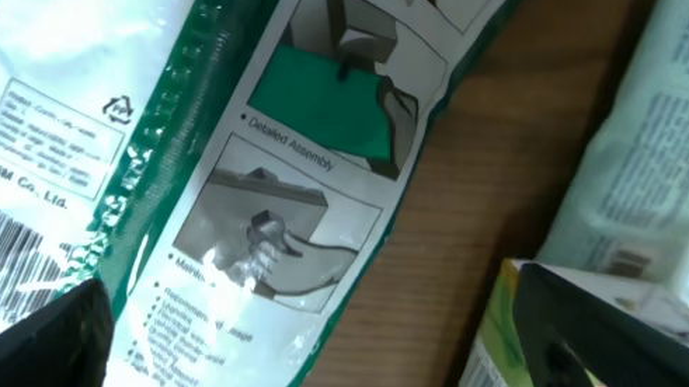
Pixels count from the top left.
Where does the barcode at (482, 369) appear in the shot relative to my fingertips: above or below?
Below
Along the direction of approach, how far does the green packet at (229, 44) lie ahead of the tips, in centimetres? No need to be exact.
5
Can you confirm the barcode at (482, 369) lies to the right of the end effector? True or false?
True
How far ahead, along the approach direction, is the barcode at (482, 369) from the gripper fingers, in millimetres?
25
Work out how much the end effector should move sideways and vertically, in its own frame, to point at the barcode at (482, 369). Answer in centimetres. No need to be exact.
right by 5, down by 5
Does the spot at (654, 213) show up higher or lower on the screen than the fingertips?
Higher
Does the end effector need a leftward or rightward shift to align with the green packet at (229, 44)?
left
